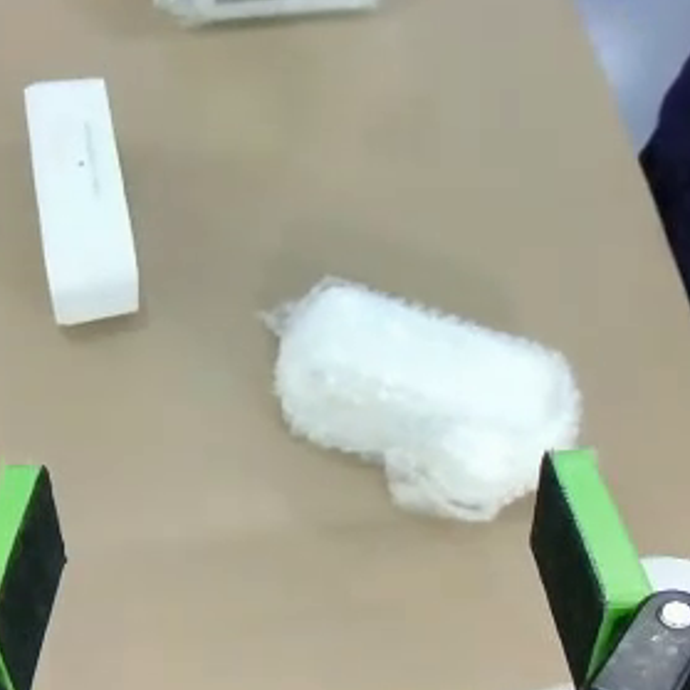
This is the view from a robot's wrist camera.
* **depth to the white block near <87, 231>:** 464 millimeters.
* **breadth of the white block near <87, 231>:** 46 millimeters.
* **the white block near <87, 231> span:** 137 millimeters.
